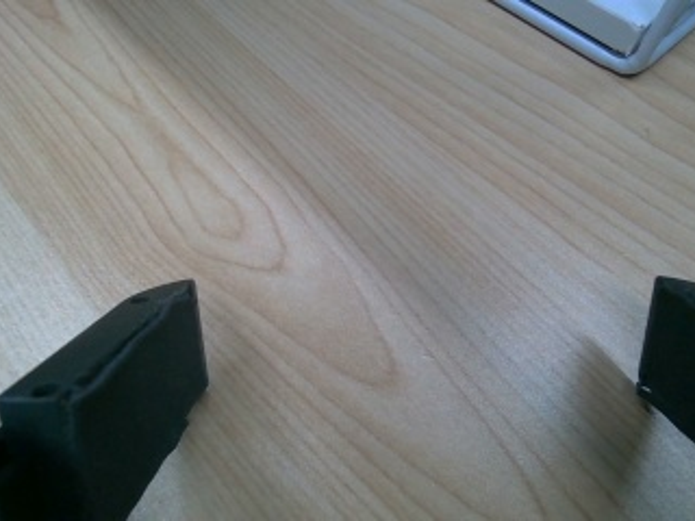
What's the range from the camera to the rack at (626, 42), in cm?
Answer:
Somewhere near 13.3 cm.
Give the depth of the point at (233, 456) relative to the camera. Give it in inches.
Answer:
Estimated at 3.7 in.
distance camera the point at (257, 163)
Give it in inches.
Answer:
Around 5.0 in.
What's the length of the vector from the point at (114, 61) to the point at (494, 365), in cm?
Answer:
That's roughly 13.8 cm.
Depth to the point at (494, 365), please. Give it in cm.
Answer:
The camera is 10.0 cm from the point at (494, 365).
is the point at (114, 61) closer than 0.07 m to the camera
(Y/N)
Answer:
N.
